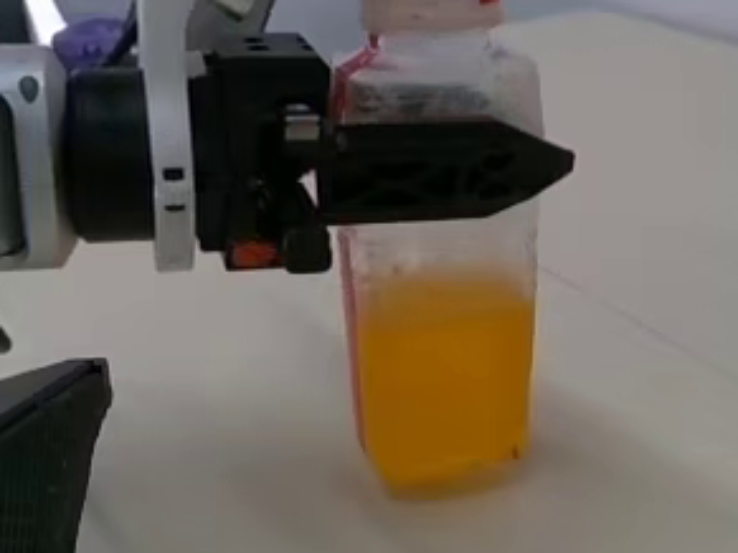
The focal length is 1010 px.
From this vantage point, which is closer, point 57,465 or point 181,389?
point 57,465

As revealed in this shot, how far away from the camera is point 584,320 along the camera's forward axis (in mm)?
418

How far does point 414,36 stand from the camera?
0.856 ft

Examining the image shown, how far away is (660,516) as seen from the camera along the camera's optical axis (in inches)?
12.30

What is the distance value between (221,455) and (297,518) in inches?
1.68

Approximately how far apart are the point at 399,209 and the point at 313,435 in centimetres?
11.5

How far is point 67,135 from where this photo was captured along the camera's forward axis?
0.853 feet

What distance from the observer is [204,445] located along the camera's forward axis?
35.0 cm

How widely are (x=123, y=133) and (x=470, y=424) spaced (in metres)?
0.141

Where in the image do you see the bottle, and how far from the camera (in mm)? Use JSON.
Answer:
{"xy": [434, 237], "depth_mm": 280}

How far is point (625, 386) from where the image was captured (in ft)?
1.228

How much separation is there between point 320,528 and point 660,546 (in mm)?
104

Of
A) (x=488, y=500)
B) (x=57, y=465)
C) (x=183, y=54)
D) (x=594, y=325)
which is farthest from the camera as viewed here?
(x=594, y=325)

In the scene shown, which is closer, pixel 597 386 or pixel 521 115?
pixel 521 115

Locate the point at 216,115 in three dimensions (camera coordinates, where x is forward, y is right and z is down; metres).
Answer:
(0.255, -0.039, -0.041)

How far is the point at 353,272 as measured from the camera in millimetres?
286

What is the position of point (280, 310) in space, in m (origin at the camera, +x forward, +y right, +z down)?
(0.429, -0.038, 0.015)

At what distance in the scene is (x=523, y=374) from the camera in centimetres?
31.4
